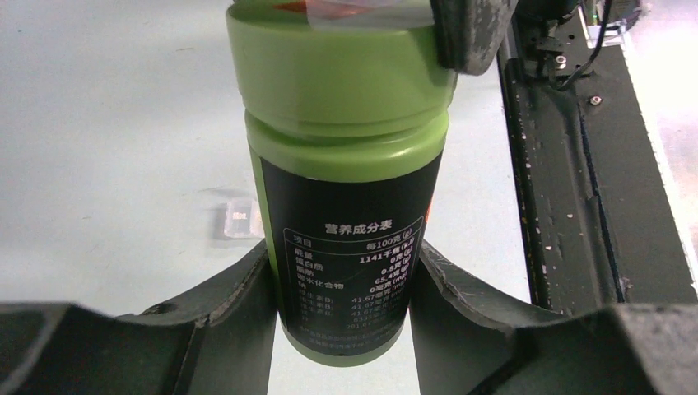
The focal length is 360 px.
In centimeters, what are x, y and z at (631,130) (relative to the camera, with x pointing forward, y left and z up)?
(35.0, -28.0, 6.8)

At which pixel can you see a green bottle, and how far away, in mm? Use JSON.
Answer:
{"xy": [349, 164], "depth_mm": 70}

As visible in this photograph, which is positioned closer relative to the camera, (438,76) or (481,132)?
(438,76)

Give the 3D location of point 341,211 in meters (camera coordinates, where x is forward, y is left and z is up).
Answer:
(0.078, 0.002, -0.003)

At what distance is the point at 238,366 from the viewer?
0.262 feet

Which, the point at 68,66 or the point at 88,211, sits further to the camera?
the point at 68,66

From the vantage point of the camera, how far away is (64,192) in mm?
412

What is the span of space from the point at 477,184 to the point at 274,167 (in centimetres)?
31.6

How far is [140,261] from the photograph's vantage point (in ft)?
1.220

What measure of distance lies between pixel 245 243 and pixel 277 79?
323 mm

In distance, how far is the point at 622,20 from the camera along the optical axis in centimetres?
39.4

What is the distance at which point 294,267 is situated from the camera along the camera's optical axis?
0.095 m

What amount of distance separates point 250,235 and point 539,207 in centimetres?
28.4

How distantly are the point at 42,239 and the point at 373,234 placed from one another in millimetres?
473

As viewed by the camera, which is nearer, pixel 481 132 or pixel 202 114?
pixel 481 132

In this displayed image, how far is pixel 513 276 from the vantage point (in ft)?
1.064

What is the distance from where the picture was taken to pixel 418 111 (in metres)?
0.068

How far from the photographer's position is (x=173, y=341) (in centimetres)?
5.1
